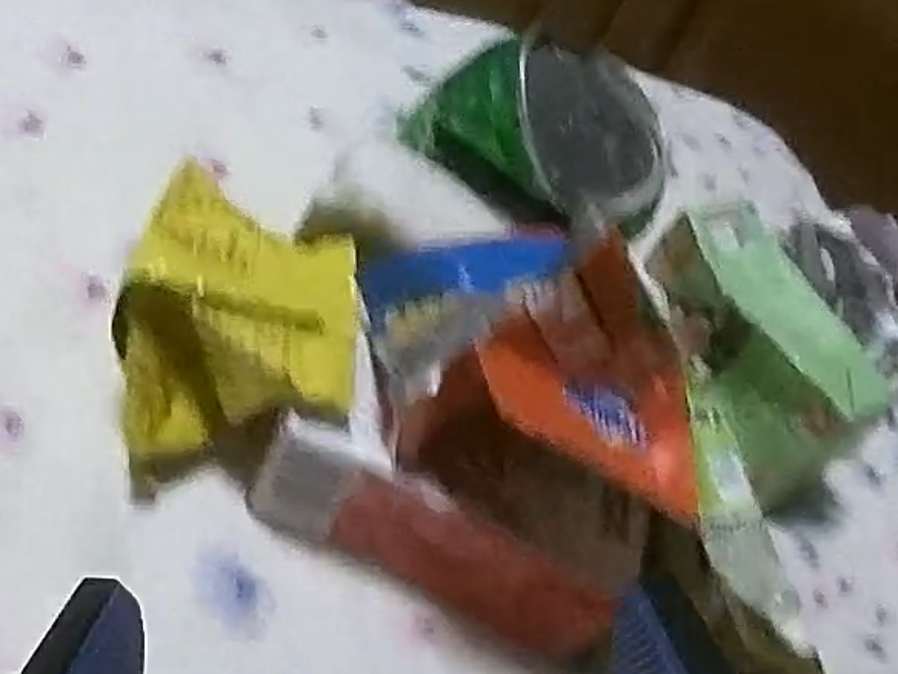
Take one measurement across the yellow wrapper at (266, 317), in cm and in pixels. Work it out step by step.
True size ≈ 5.2 cm
Opposite edges: (113, 331), (360, 310)
Size in the image = √((360 − 113)² + (331 − 310)²) = 248 px
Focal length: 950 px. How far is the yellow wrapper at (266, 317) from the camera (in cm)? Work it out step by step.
Distance from the camera = focal length × true size ÷ size in the image = 950 × 5.2 ÷ 248 = 19.9 cm
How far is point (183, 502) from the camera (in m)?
0.202
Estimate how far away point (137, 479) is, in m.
0.202
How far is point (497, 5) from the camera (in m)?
0.939
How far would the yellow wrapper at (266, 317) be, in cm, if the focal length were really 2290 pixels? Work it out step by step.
Distance from the camera = focal length × true size ÷ size in the image = 2290 × 5.2 ÷ 248 = 48.0 cm
